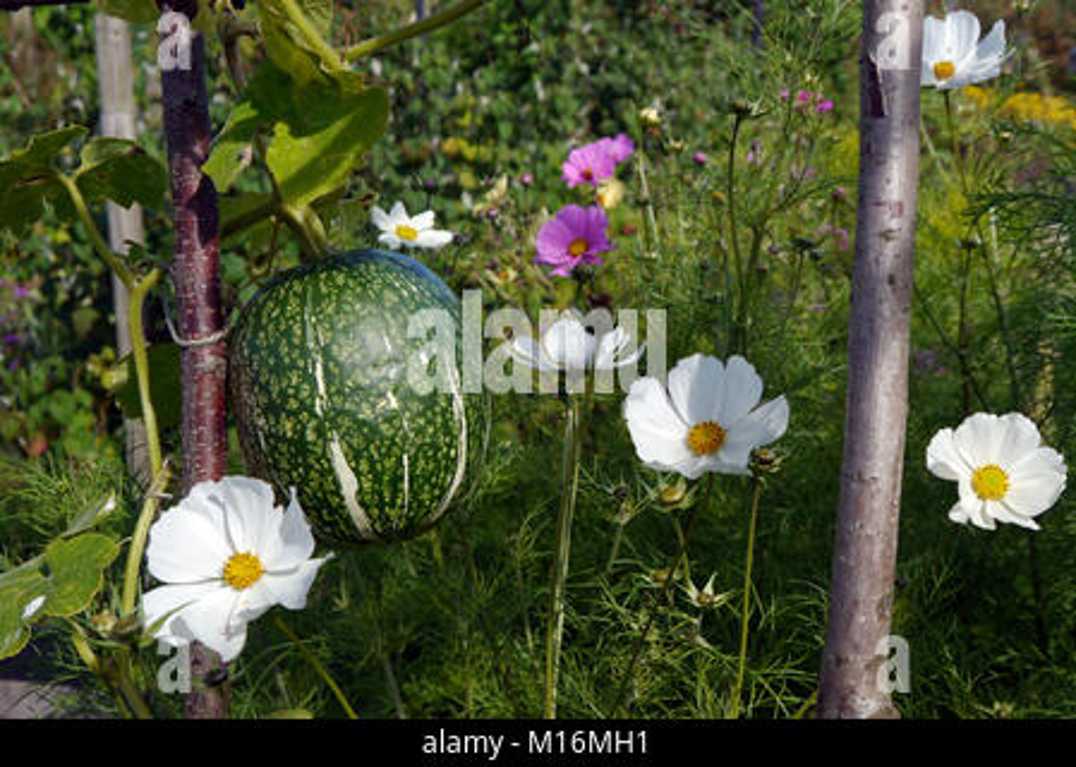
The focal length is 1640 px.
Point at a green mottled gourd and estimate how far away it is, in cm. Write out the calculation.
Location: (358, 396)
Edges: (315, 262), (403, 538)
Size in pixels = √((403 − 315)² + (538 − 262)²) = 290 px
Actual size ≈ 17.1 cm
Distance from the camera = focal length × actual size / size in pixels = 1640 × 17.1 / 290 = 96.7 cm
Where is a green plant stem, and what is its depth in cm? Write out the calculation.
Location: (561, 547)
Edges: (547, 717), (576, 396)
Size in pixels = √((576 − 547)² + (717 − 396)²) = 322 px
Actual size ≈ 19.8 cm
Distance from the camera = focal length × actual size / size in pixels = 1640 × 19.8 / 322 = 100.8 cm
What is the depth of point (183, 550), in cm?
87.9
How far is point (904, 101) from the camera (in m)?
0.921
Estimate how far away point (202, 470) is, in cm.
93.8
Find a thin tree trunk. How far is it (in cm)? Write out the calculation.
Location: (200, 315)
Edges: (185, 8), (214, 717)
Size in pixels = √((214 − 185)² + (717 − 8)²) = 710 px
Actual size ≈ 40.4 cm
Distance from the camera = focal length × actual size / size in pixels = 1640 × 40.4 / 710 = 93.3 cm
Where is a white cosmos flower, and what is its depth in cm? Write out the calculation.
Location: (226, 564)
Edges: (156, 629), (295, 499)
Size in pixels = √((295 − 156)² + (629 − 499)²) = 190 px
Actual size ≈ 10.1 cm
Distance from the camera = focal length × actual size / size in pixels = 1640 × 10.1 / 190 = 87.2 cm
